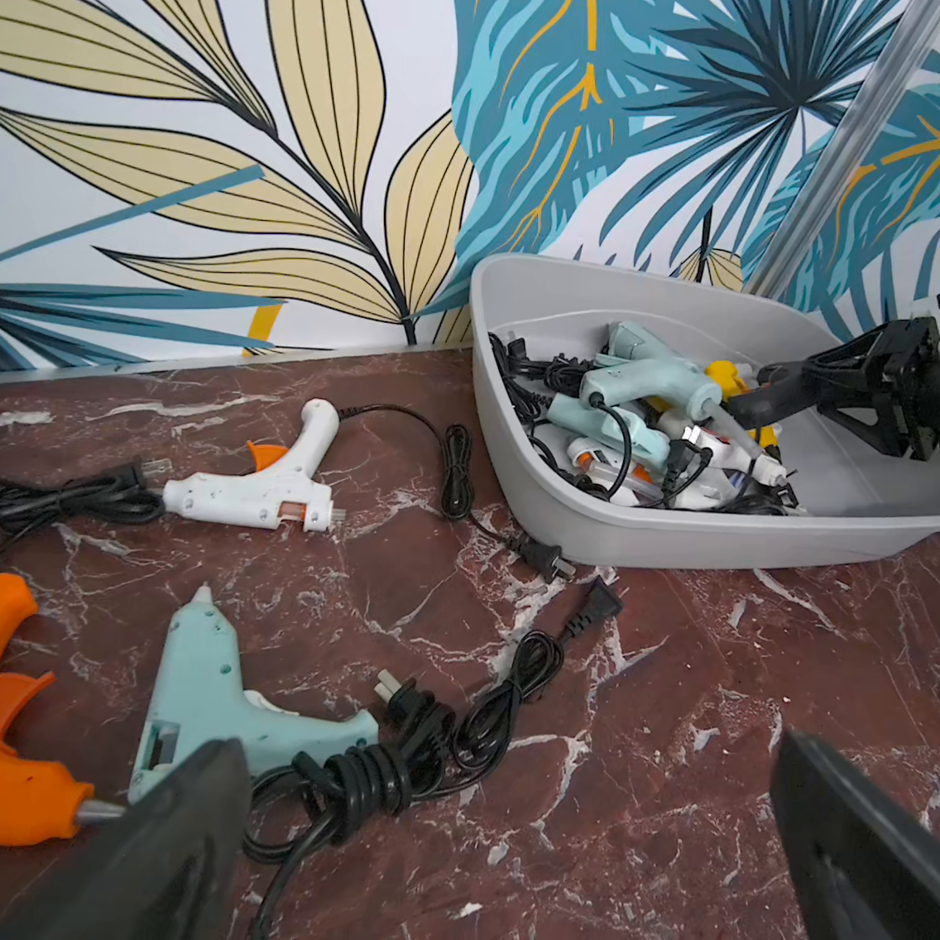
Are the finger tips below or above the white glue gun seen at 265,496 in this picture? below
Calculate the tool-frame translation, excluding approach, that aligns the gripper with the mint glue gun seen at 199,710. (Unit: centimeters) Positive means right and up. -15.5, -14.8
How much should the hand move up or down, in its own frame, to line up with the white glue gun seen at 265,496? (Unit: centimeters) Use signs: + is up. -11.1
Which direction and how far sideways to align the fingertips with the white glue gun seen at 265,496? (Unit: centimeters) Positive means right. -16.5
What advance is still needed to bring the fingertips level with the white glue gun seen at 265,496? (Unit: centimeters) 25.7
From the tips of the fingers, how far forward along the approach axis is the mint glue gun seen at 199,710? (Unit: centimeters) 12.9
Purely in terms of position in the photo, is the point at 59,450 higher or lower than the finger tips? higher
